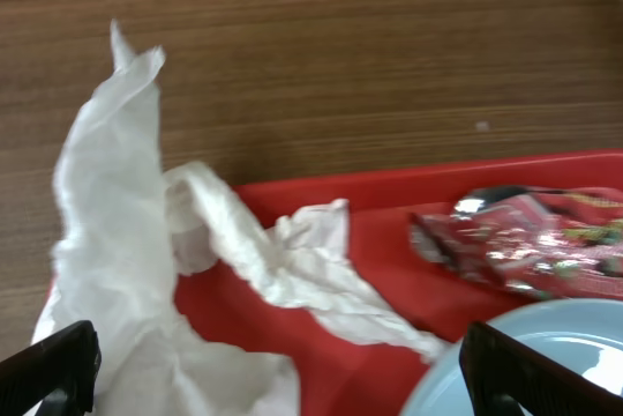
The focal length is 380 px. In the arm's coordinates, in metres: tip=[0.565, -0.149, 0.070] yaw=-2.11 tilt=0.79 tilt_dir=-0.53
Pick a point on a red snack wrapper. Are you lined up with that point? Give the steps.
Red snack wrapper: pixel (548, 243)
Where the gripper would land if lowered vertically: (282, 340)
Offset right in the image ≈ 0.117 m
Offset up in the image ≈ 0.042 m
Image right, in the arm's axes = (cos(yaw), sin(yaw)) = (cos(-2.11), sin(-2.11)) = (-0.513, -0.858)
Image up, in the arm's axes = (-sin(yaw), cos(yaw)) = (0.858, -0.513)
Move = offset right * image right + offset up * image up = 0.117 * (-0.513, -0.858) + 0.042 * (0.858, -0.513) = (-0.024, -0.122) m
New position = tip + move = (0.565, -0.149) + (-0.024, -0.122) = (0.541, -0.271) m
Distance to move = sqrt((-0.024)^2 + (-0.122)^2) = 0.124 m
Lined up (within 0.02 m)? 0.124 >= 0.02, so no
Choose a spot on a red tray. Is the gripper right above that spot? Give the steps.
Red tray: pixel (358, 379)
Where the gripper would land if lowered vertically: (282, 340)
Offset right in the image ≈ 0.031 m
Offset up in the image ≈ -0.015 m
Image right, in the arm's axes = (cos(yaw), sin(yaw)) = (cos(-2.11), sin(-2.11)) = (-0.513, -0.858)
Image up, in the arm's axes = (-sin(yaw), cos(yaw)) = (0.858, -0.513)
Move = offset right * image right + offset up * image up = 0.031 * (-0.513, -0.858) + (-0.015) * (0.858, -0.513) = (-0.029, -0.019) m
New position = tip + move = (0.565, -0.149) + (-0.029, -0.019) = (0.536, -0.168) m
Distance to move = sqrt((-0.029)^2 + (-0.019)^2) = 0.035 m
Lined up (within 0.02 m)? 0.035 >= 0.02, so no
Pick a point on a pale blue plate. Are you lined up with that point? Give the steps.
Pale blue plate: pixel (591, 333)
Where the gripper would land if lowered vertically: (282, 340)
Offset right in the image ≈ 0.129 m
Offset up in the image ≈ 0.004 m
Image right, in the arm's axes = (cos(yaw), sin(yaw)) = (cos(-2.11), sin(-2.11)) = (-0.513, -0.858)
Image up, in the arm's axes = (-sin(yaw), cos(yaw)) = (0.858, -0.513)
Move = offset right * image right + offset up * image up = 0.129 * (-0.513, -0.858) + 0.004 * (0.858, -0.513) = (-0.063, -0.113) m
New position = tip + move = (0.565, -0.149) + (-0.063, -0.113) = (0.502, -0.262) m
Distance to move = sqrt((-0.063)^2 + (-0.113)^2) = 0.129 m
Lined up (within 0.02 m)? 0.129 >= 0.02, so no
